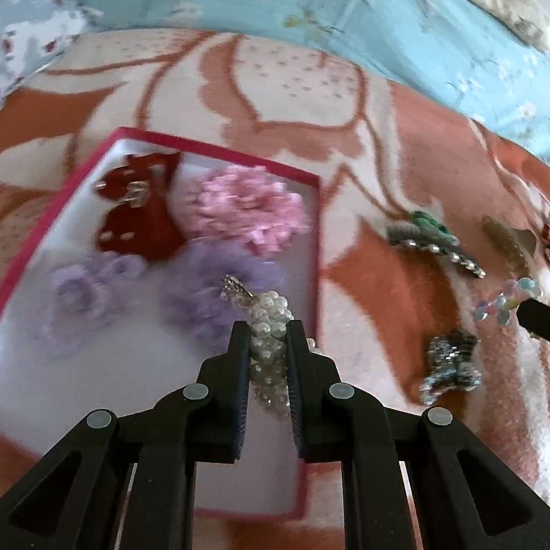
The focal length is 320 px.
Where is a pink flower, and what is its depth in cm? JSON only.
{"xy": [248, 209], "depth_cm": 24.8}
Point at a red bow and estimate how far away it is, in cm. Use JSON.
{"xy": [142, 211], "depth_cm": 23.6}
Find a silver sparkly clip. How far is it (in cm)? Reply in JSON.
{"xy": [452, 361], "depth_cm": 25.4}
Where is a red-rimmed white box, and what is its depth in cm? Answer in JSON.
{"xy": [4, 305], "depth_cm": 16.1}
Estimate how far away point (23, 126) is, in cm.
27.5
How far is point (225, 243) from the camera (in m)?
0.222
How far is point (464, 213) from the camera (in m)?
0.393
